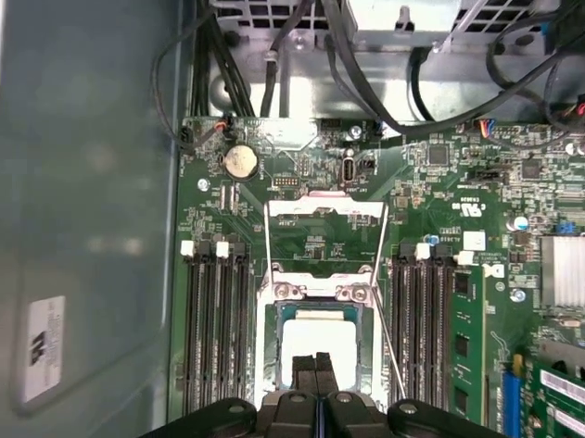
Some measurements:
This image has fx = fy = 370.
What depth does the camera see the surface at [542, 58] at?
~250 millimeters.

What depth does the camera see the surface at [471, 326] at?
~197 millimeters.

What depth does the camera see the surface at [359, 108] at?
~247 millimeters.

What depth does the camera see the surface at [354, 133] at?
~231 millimeters.

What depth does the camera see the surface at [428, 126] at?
~222 millimeters.

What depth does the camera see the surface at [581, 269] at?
~214 millimeters.

